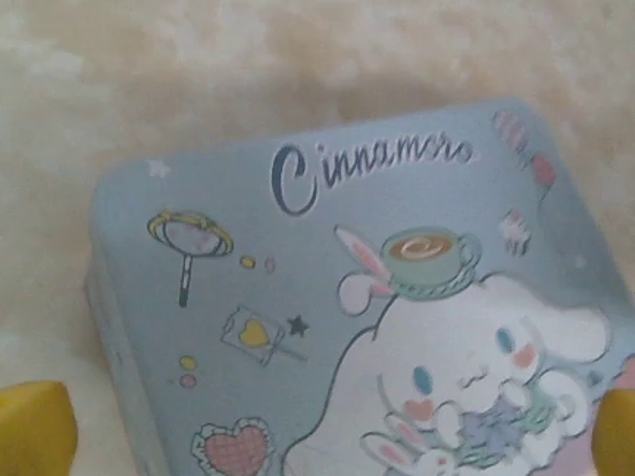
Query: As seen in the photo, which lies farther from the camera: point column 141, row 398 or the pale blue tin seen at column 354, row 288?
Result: pale blue tin seen at column 354, row 288
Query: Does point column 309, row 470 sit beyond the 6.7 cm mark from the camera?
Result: Yes
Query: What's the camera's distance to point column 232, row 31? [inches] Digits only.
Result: 11.0
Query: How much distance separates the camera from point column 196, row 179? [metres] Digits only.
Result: 0.160
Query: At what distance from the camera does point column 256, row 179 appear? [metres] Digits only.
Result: 0.167
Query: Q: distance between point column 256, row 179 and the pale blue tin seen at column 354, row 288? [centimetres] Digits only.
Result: 4.2
